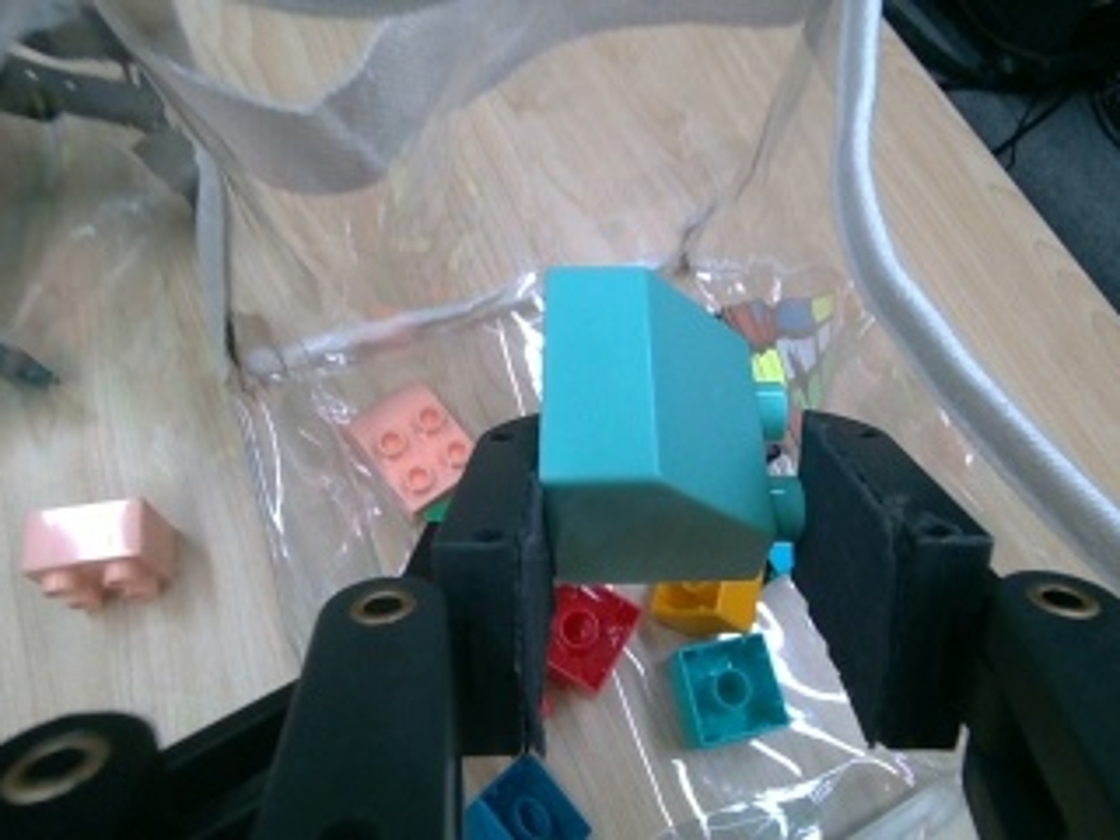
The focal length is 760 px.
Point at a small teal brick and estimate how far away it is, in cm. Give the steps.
Location: (726, 691)
Edge pixels: (678, 701), (774, 679)
Size in the image = √((774 - 678)² + (701 - 679)²) = 98 px
Actual size ≈ 3.3 cm
Depth = focal length · actual size / size in the image = 760 · 3.3 / 98 = 25.6 cm
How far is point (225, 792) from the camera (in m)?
0.062
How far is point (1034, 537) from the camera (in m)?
0.324
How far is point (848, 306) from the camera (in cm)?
35.9
